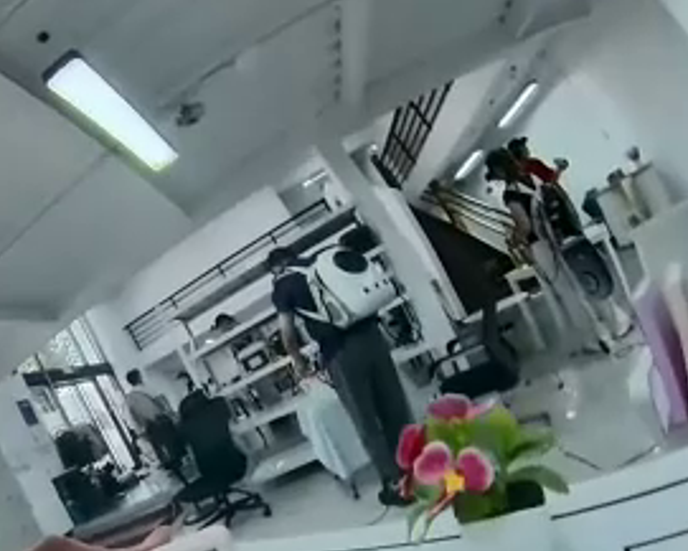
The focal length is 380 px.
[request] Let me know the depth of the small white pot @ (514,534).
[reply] about 23.6 centimeters
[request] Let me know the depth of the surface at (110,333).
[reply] about 365.0 centimeters
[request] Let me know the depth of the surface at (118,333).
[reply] about 370.5 centimeters
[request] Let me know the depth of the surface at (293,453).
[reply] about 297.3 centimeters
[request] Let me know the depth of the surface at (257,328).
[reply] about 322.6 centimeters
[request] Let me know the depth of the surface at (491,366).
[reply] about 198.3 centimeters
